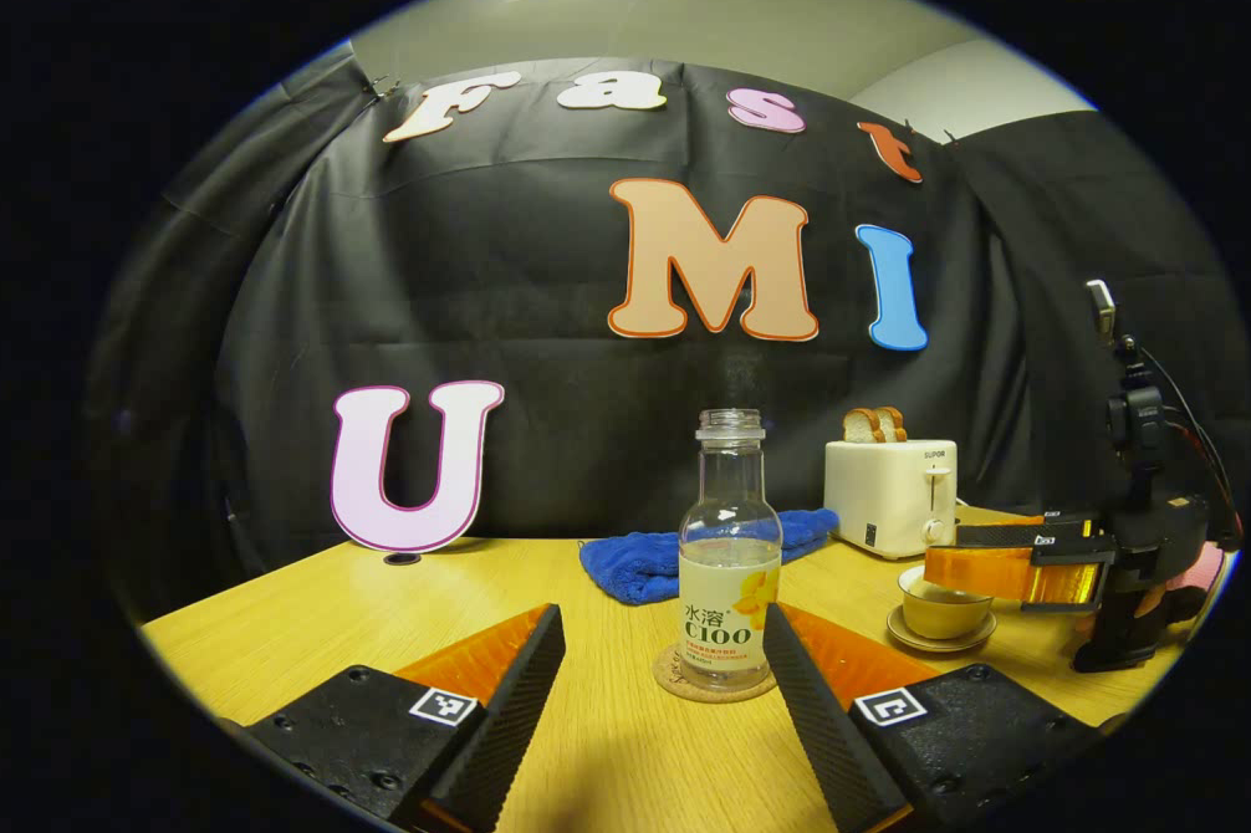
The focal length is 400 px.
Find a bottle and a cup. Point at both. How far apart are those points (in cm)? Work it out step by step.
Bottle: pixel (731, 533), depth ≈ 19.8 cm
Cup: pixel (946, 612), depth ≈ 18.9 cm
Difference in the image plane ≈ 16.8 cm
Depth difference = 19.8 - 18.9 = 0.9 cm
Straight-line distance = sqrt(difference in the image plane^2 + depth difference^2) = sqrt(16.8^2 + 0.9^2) = 16.8 cm
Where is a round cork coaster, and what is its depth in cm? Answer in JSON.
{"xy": [664, 668], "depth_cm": 23.4}
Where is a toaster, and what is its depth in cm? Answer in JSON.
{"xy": [886, 478], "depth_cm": 41.7}
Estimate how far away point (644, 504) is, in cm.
59.8
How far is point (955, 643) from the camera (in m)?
0.186
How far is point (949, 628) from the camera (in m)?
0.189
